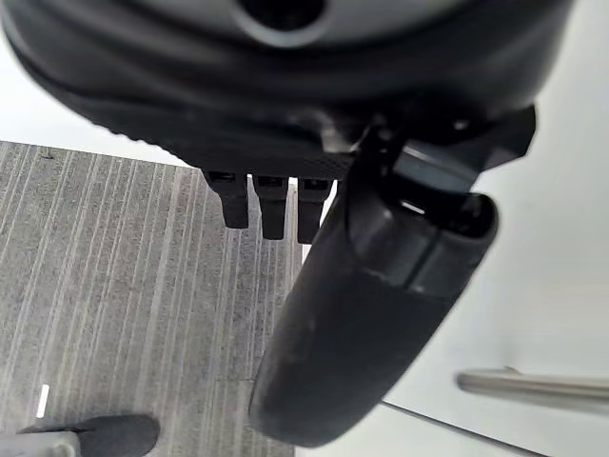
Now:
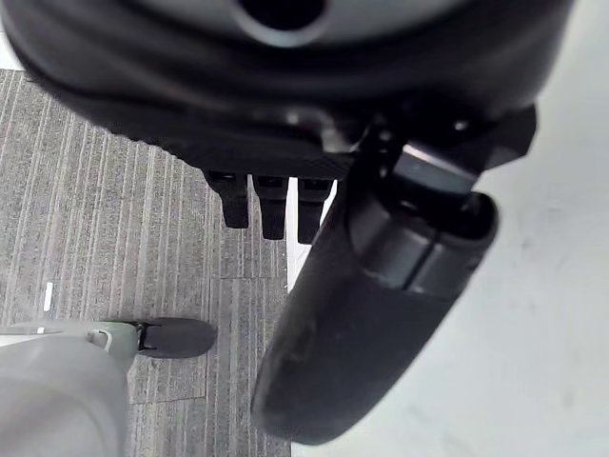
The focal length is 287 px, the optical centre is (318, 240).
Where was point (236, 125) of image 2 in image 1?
on the gripper
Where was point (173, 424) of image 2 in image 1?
out of view
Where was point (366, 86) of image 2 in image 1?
on the gripper
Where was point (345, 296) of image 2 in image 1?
on the gripper
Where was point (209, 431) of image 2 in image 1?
out of view
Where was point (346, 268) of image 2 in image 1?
on the gripper
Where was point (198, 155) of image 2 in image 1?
on the gripper
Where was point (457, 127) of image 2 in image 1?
on the gripper
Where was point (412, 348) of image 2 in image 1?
on the gripper
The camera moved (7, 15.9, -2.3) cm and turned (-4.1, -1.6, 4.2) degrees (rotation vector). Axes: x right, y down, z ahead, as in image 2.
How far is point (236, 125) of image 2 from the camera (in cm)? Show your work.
Same point in image 1: it moves with the camera, so can't triangulate
Depth by eye ~ 5.3 cm
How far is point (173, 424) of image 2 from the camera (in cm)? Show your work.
Same point in image 1: out of view, so can't triangulate
Depth by eye ~ 50.9 cm
